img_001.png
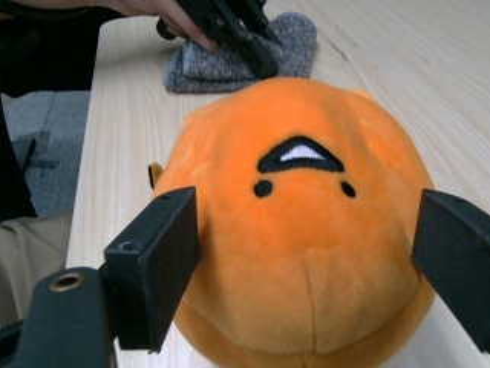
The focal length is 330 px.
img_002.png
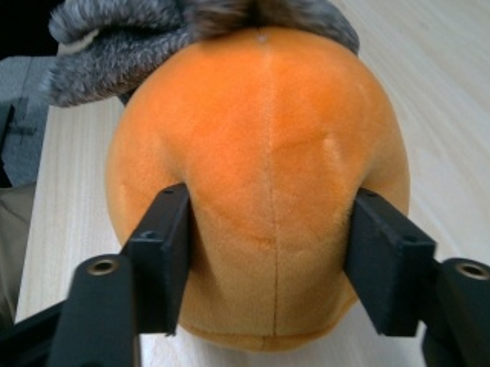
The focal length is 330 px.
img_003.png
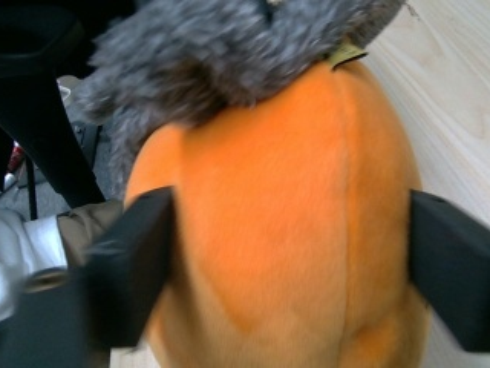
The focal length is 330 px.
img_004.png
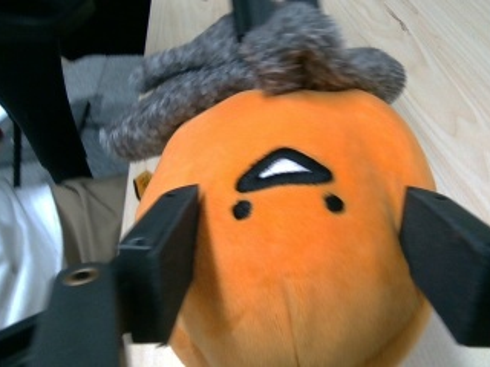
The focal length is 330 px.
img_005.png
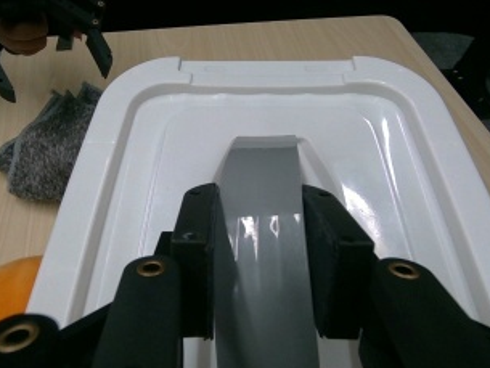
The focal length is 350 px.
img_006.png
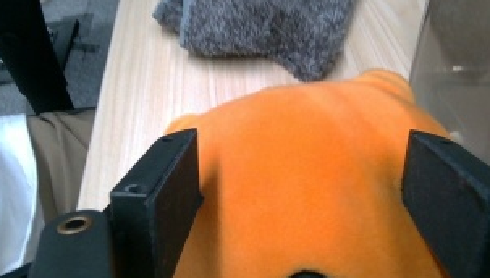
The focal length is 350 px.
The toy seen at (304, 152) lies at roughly 0.11 m from the camera.
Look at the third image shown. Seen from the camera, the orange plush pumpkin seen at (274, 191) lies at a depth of 0.08 m.
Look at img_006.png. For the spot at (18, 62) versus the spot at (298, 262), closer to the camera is the spot at (298, 262).
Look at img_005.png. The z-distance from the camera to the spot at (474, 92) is 1.53 m.
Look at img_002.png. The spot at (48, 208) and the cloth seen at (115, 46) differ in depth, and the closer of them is the cloth seen at (115, 46).
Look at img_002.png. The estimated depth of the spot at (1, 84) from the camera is 1.39 m.
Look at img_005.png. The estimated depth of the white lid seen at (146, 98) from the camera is 0.18 m.
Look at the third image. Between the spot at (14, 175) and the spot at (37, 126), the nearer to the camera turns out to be the spot at (37, 126).
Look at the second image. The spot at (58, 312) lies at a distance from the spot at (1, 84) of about 1.73 m.
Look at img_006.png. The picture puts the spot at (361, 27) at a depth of 0.27 m.
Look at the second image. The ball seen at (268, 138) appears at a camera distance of 0.08 m.
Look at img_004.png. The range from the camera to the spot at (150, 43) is 0.36 m.
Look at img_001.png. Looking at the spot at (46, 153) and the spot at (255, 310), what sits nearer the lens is the spot at (255, 310).
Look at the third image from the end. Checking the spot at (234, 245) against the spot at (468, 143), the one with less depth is the spot at (234, 245).
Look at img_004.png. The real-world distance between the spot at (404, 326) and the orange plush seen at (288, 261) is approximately 0.04 m.
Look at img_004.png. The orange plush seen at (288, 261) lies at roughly 0.08 m from the camera.
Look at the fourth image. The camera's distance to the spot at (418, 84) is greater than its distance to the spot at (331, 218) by 0.18 m.
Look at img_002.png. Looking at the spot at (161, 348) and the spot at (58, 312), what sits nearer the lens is the spot at (58, 312).
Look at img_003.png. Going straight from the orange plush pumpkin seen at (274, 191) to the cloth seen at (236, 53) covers 0.04 m.
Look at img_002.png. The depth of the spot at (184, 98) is 0.09 m.
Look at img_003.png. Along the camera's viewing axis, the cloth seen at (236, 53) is 0.08 m out.
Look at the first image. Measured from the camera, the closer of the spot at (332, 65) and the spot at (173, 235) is the spot at (173, 235).
